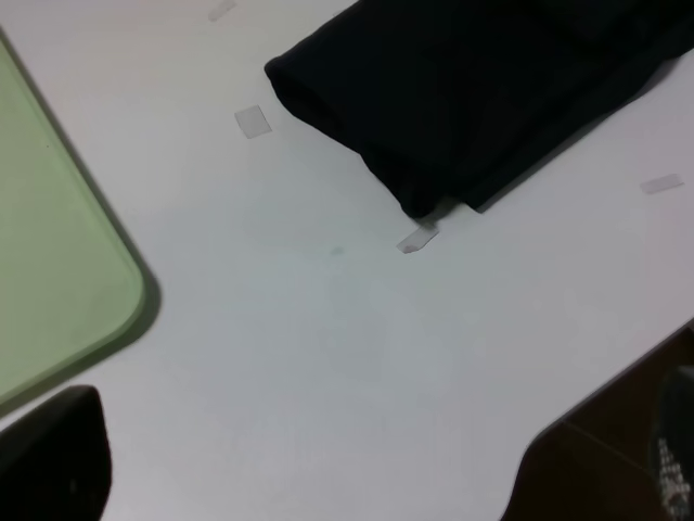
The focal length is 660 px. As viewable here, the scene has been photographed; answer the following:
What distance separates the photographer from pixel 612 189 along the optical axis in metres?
0.441

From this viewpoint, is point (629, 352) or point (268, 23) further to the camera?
point (268, 23)

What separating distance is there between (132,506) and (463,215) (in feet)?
0.855

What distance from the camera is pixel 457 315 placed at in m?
0.397

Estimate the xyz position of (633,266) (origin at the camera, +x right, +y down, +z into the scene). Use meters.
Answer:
(0.178, 0.006, 0.410)

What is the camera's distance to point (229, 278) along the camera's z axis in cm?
41.6

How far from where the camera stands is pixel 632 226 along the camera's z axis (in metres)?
0.425

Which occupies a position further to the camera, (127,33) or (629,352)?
(127,33)

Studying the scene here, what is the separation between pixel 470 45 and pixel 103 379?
328 millimetres

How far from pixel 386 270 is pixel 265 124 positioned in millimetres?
151

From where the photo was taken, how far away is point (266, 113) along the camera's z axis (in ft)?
1.602

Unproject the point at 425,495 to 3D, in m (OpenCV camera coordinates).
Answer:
(0.041, 0.124, 0.345)

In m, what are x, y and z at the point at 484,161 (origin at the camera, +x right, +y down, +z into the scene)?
(0.091, -0.063, 0.435)

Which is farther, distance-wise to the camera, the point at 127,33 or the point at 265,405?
the point at 127,33

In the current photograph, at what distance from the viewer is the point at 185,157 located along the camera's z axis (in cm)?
46.9

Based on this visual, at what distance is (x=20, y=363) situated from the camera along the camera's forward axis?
39.0cm

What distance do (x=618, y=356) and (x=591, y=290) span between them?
4.4cm

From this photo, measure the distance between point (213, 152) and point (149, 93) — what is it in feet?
0.266

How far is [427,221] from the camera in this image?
1.419 ft

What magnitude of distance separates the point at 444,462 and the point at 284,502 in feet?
0.284

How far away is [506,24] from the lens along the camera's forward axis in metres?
0.474
